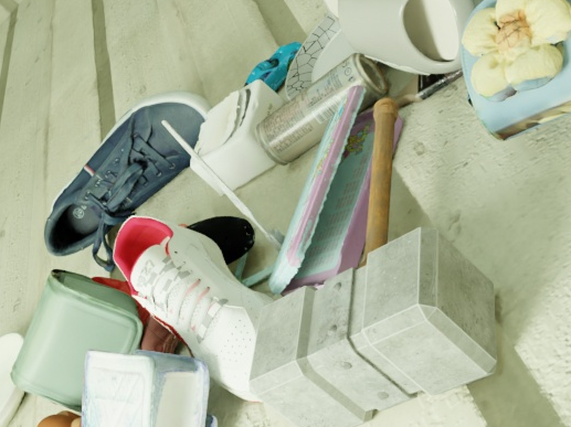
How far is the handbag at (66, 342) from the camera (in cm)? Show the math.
Edges: (106, 285), (57, 404)
Real span across the line of sight ≈ 13.1 cm
Span in pixels = √((106 − 57)² + (404 − 285)²) = 129 px
Focal length ≈ 1010 px
Distance from the camera = focal length × real span ÷ span in pixels = 1010 × 13.1 ÷ 129 = 102.6 cm
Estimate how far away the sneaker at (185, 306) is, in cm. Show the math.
Edges: (113, 253), (258, 398)
Real span across the line of sight ≈ 18.0 cm
Span in pixels = √((258 − 113)² + (398 − 253)²) = 205 px
Distance from the camera = focal length × real span ÷ span in pixels = 1010 × 18.0 ÷ 205 = 88.7 cm
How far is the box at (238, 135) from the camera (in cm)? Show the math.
Edges: (204, 162), (282, 99)
Real span across the line of sight ≈ 11.2 cm
Span in pixels = √((282 − 204)² + (162 − 99)²) = 100 px
Distance from the camera = focal length × real span ÷ span in pixels = 1010 × 11.2 ÷ 100 = 113.1 cm
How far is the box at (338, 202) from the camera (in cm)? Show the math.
Edges: (371, 110), (305, 285)
Real span across the line of sight ≈ 17.0 cm
Span in pixels = √((371 − 305)² + (285 − 110)²) = 187 px
Distance from the camera = focal length × real span ÷ span in pixels = 1010 × 17.0 ÷ 187 = 91.8 cm
